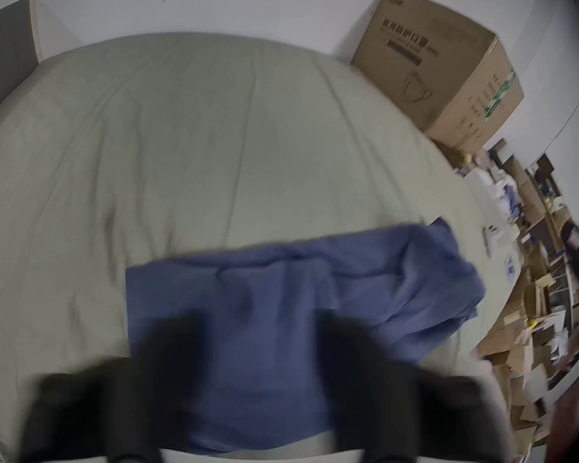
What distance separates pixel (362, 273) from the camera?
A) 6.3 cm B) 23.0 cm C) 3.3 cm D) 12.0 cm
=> B) 23.0 cm
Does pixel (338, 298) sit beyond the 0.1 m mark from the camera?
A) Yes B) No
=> A) Yes
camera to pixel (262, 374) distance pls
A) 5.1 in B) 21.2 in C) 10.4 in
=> A) 5.1 in
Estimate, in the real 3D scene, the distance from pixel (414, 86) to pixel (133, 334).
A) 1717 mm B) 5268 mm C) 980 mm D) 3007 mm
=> C) 980 mm
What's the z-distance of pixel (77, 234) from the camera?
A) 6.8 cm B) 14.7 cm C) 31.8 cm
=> B) 14.7 cm
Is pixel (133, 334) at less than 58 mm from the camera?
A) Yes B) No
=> B) No
